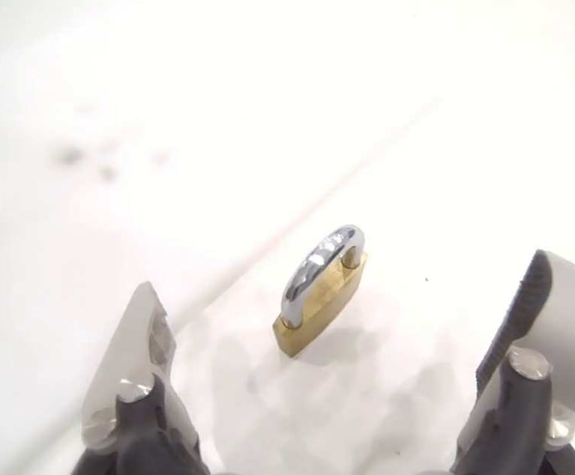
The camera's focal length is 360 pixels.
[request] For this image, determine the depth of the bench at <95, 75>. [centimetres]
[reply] Around 24.0 centimetres.
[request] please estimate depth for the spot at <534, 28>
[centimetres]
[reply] Around 25.4 centimetres.
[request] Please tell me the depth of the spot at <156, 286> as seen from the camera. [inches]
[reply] Around 6.6 inches.
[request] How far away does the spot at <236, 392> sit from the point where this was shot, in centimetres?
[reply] Around 14.6 centimetres.
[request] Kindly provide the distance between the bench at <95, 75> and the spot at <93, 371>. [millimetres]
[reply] Around 179 millimetres.
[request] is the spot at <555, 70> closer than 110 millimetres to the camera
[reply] No.
